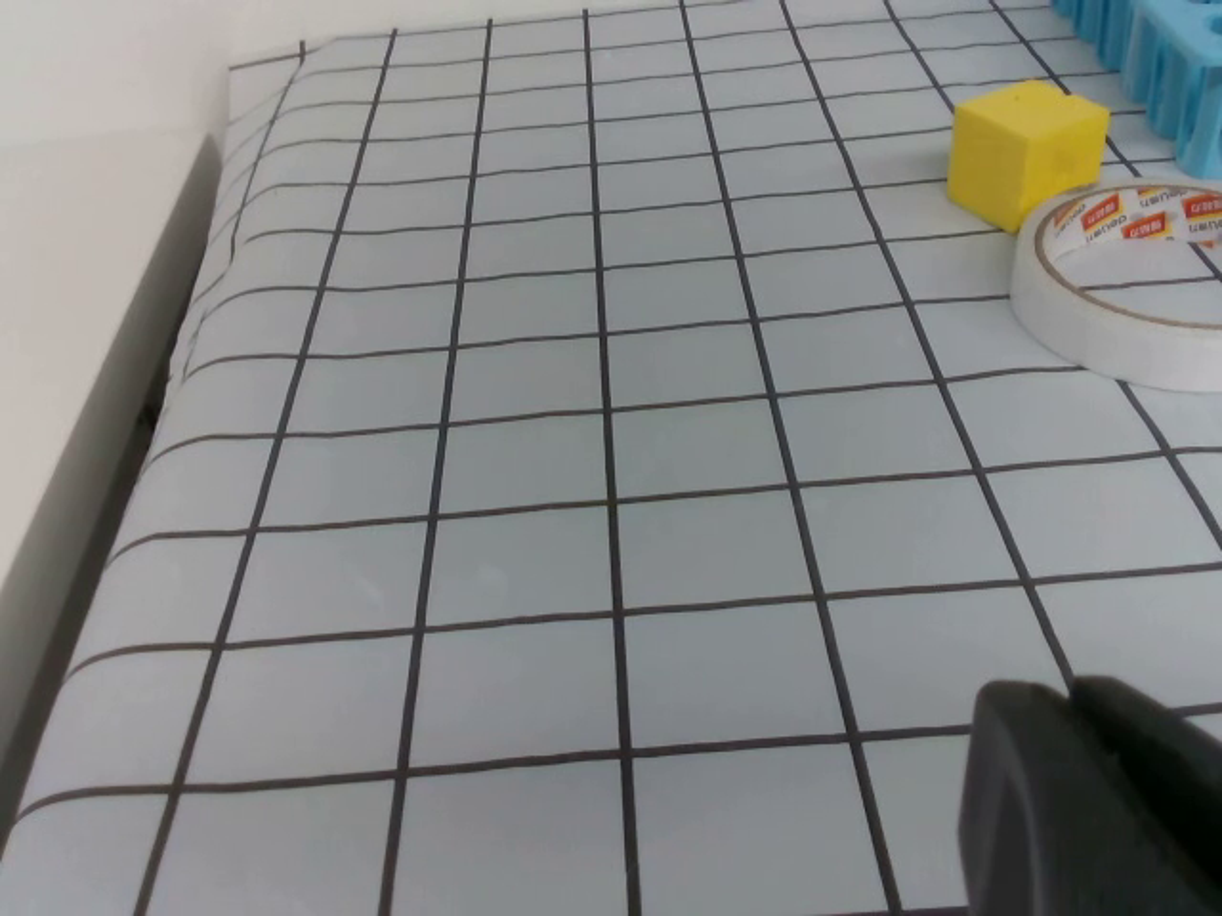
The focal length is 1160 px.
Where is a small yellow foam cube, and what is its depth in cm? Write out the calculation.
Position in the image: (1028, 142)
Endpoints: (954, 148), (1098, 166)
Span in pixels = sqrt((1098 - 954)^2 + (166 - 148)^2) = 145 px
Real span: about 4.9 cm
Depth = focal length * real span / span in pixels = 1160 * 4.9 / 145 = 39.2 cm
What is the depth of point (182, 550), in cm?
32.2
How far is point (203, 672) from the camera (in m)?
0.287
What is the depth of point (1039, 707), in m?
0.105
